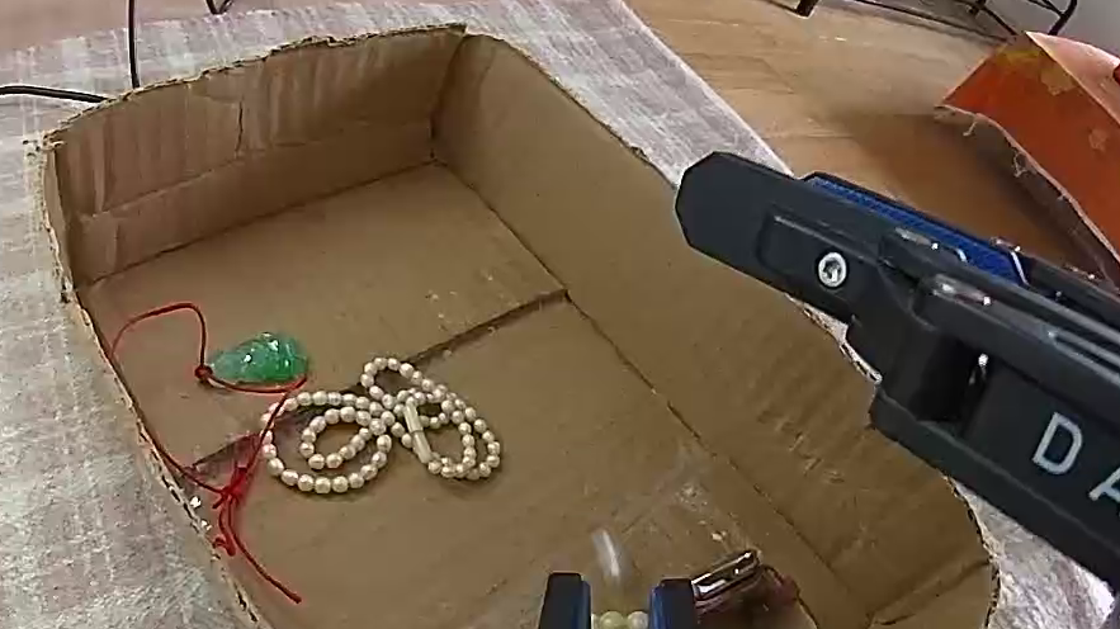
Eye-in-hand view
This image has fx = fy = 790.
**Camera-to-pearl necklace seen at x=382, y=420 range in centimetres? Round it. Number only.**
22

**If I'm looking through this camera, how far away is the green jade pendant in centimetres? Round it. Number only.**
21

